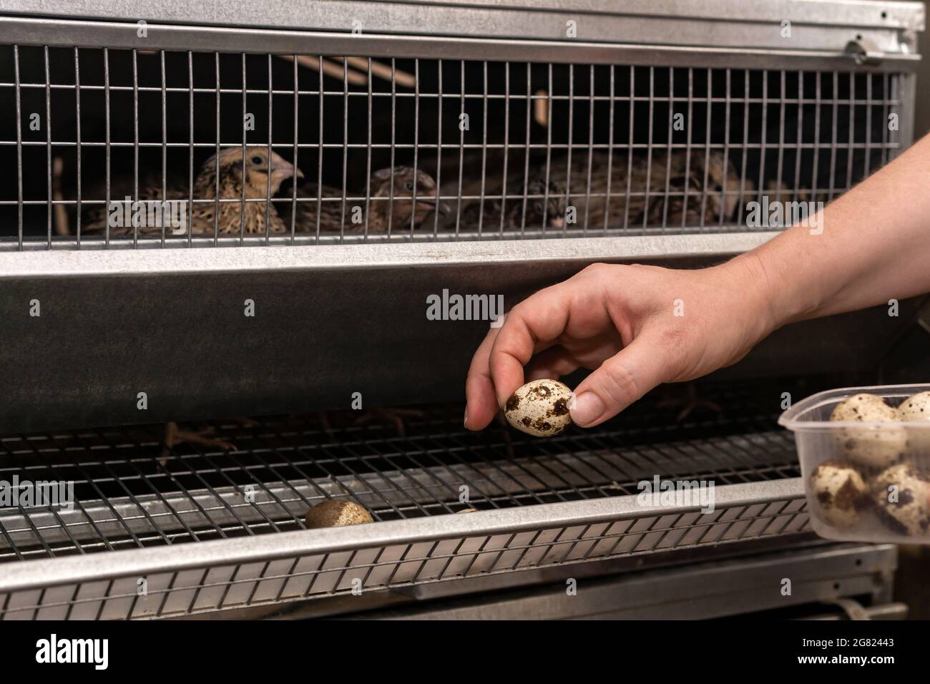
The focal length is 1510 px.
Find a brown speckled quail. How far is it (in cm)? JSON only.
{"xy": [229, 189], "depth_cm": 82.8}
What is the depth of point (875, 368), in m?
0.859
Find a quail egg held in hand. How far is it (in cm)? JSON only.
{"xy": [539, 408], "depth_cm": 68.4}
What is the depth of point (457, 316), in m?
0.726
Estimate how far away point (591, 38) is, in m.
0.738
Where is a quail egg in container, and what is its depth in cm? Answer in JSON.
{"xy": [873, 435], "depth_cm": 58.7}
